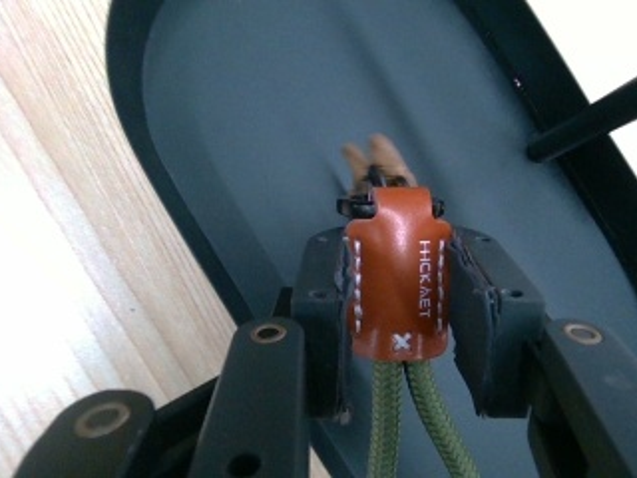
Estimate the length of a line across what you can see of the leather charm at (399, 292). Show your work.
Real span ≈ 3.4 cm
Edges: (399, 188), (399, 359)
Span in the image = 359 - 188 = 171 px
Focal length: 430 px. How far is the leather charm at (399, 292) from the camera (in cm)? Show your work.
Distance = focal length * real span / span in the image = 430 * 3.4 / 171 = 8.5 cm
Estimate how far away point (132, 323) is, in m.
0.169
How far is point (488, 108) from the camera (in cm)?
19.1
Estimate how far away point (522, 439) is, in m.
0.180
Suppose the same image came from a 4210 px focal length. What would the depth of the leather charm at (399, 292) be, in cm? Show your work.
Distance = focal length * real span / span in the image = 4210 * 3.4 / 171 = 83.7 cm
